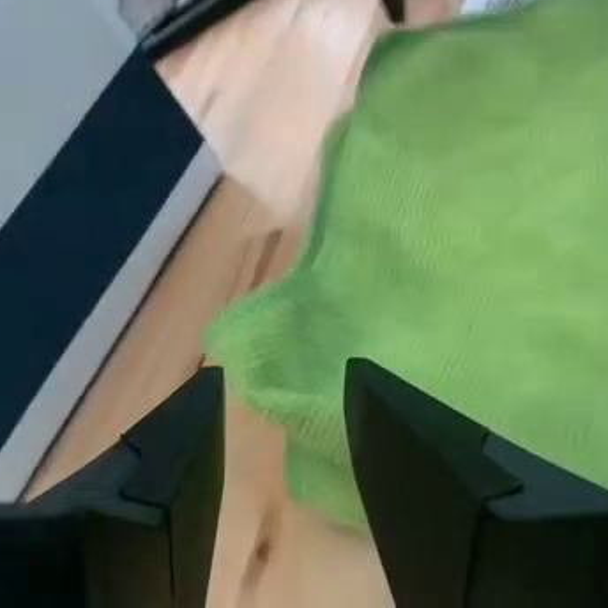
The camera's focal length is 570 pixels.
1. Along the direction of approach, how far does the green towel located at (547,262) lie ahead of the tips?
6.7 cm
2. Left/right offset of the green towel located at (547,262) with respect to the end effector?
8.4 cm to the right
